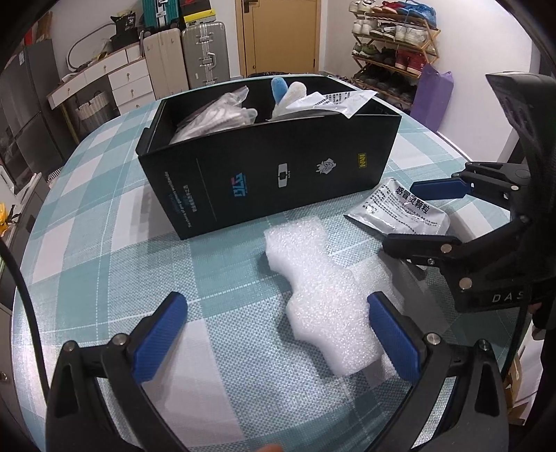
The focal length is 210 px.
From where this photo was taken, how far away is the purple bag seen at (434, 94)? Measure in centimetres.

77.8 cm

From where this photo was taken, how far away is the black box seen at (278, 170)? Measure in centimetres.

12.9 cm

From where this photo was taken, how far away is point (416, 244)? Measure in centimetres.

11.1 cm

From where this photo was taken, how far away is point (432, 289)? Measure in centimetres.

11.8 cm

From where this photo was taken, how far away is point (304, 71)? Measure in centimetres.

196.5 cm

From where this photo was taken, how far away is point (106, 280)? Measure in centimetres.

12.2 cm

